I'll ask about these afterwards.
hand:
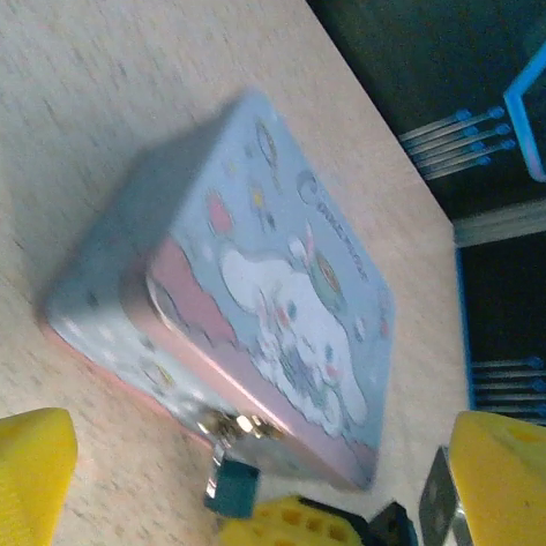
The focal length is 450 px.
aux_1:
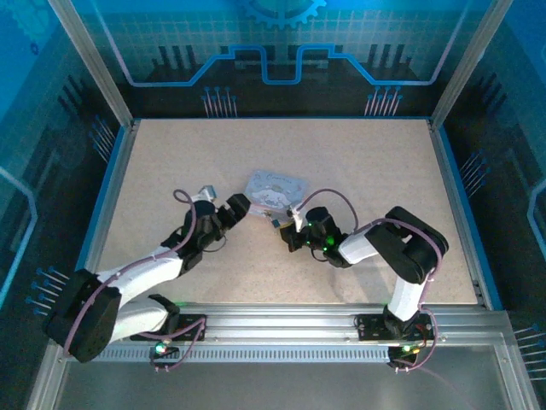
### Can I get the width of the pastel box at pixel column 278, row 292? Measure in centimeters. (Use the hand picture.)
18.5 cm

